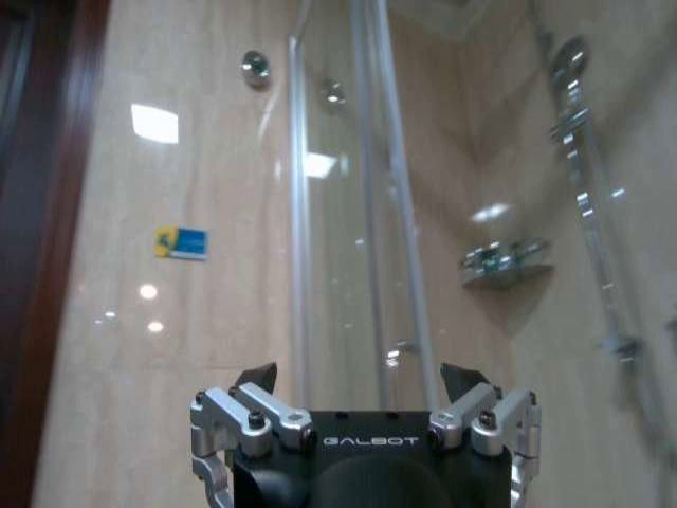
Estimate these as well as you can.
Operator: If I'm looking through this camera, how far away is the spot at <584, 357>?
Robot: 104.7 cm
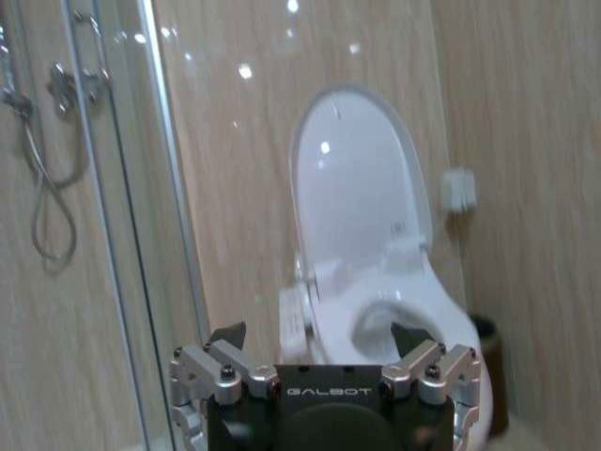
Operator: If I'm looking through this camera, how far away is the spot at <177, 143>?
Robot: 115.8 cm
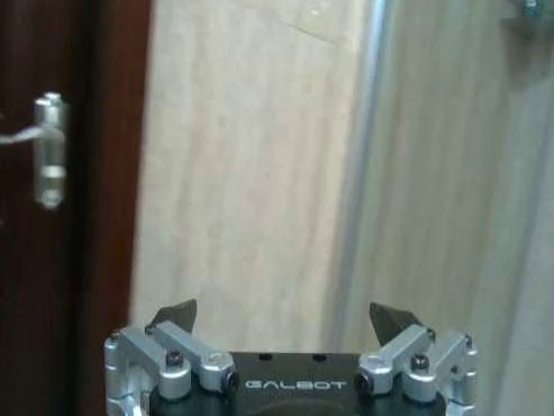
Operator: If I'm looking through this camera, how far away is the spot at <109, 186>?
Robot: 62.7 cm
